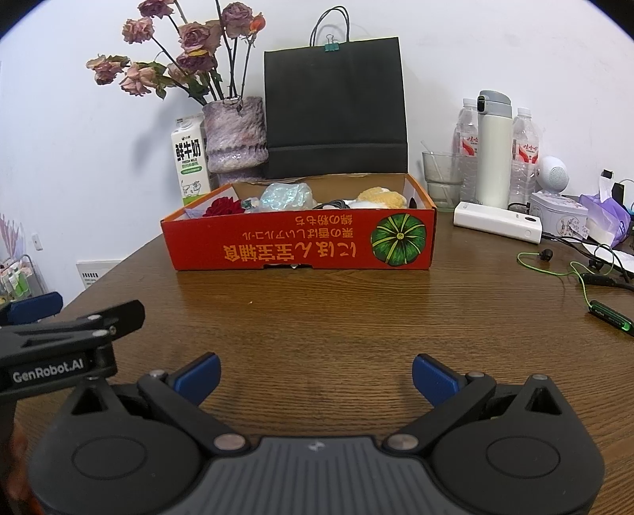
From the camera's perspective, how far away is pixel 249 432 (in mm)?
162

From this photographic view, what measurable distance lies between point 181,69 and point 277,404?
0.621 metres

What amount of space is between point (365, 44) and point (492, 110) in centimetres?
24.4

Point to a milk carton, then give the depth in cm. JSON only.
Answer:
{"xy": [190, 159], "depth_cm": 55.5}

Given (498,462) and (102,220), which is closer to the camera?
(498,462)

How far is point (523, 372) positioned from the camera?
17.2 cm

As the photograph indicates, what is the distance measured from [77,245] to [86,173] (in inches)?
13.44

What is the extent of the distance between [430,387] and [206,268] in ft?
1.042

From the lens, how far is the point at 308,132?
485 millimetres

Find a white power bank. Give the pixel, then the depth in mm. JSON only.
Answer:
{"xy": [497, 225], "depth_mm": 387}

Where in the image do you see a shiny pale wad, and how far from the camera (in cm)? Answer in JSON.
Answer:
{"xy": [287, 197], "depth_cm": 35.0}

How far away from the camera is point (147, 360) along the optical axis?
0.220 metres

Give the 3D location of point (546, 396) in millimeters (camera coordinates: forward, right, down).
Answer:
(64, 69, 34)

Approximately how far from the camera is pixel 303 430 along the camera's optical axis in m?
0.161

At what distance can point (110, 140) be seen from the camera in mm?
660

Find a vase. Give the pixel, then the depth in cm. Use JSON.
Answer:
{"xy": [234, 135], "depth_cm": 49.4}

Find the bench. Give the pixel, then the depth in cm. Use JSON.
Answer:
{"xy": [317, 317], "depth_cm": 25.9}

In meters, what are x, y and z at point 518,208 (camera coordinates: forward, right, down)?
(0.511, 0.430, -0.166)

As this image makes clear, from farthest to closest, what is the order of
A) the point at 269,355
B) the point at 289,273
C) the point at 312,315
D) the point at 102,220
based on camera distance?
1. the point at 102,220
2. the point at 289,273
3. the point at 312,315
4. the point at 269,355

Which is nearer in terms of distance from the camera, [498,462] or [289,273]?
[498,462]

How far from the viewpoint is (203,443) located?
0.053m

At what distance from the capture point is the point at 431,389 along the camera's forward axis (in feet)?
0.370

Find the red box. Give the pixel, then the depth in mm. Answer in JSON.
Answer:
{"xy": [297, 246], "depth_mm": 325}
